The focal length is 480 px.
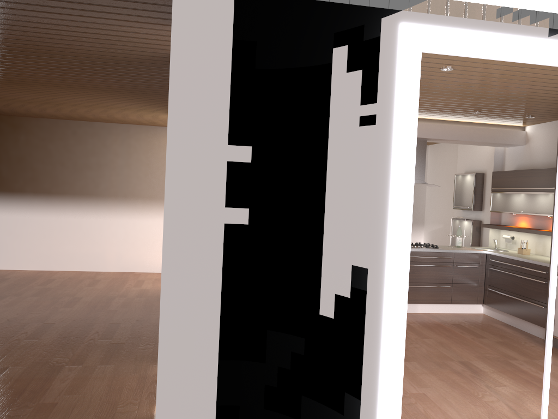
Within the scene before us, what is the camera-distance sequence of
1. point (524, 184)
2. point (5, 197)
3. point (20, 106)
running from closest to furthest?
point (524, 184)
point (20, 106)
point (5, 197)

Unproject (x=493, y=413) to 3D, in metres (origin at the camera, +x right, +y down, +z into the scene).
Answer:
(1.61, 1.52, 3.62)

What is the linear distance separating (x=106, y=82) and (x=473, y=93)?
3.93 meters

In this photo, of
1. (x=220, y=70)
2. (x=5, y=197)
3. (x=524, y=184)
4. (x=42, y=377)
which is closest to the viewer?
(x=220, y=70)

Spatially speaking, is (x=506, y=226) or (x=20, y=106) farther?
(x=20, y=106)

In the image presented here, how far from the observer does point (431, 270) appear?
666cm

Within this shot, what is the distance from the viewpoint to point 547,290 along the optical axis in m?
5.61

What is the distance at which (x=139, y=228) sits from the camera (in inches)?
350

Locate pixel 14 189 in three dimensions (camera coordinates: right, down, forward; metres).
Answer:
(-4.66, -0.35, 8.51)

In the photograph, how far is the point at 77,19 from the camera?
337cm

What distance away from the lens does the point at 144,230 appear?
8912 millimetres

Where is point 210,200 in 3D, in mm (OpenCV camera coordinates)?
(-392, -52, 2769)

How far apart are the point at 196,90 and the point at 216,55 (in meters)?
0.23

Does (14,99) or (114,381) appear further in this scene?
(14,99)

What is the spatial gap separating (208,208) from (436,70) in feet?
8.47

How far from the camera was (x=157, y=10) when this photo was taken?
10.2ft

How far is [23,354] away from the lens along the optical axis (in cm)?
436

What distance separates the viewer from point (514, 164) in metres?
7.14

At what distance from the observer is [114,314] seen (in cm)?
589

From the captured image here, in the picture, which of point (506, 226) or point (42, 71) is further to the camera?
point (506, 226)

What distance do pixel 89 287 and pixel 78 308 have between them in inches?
53.4

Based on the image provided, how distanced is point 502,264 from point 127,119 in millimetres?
6204

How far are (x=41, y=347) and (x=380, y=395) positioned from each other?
3.28 m
